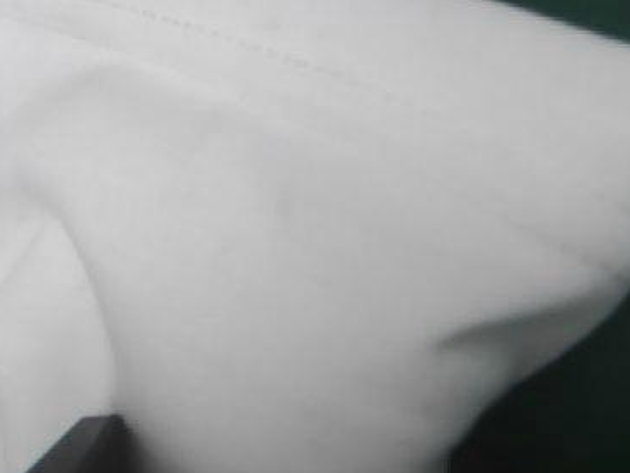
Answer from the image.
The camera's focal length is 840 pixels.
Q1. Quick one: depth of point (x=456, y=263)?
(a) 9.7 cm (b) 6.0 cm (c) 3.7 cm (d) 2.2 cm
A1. (a)

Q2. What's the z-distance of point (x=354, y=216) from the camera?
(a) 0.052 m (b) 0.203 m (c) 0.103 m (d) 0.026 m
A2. (c)

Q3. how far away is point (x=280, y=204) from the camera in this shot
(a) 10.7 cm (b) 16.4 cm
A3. (a)

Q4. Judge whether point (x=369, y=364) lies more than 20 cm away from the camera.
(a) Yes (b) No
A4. (b)

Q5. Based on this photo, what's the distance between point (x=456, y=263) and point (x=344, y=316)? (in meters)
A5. 0.015 m

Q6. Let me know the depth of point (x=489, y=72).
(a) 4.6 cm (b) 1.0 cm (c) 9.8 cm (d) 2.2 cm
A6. (c)

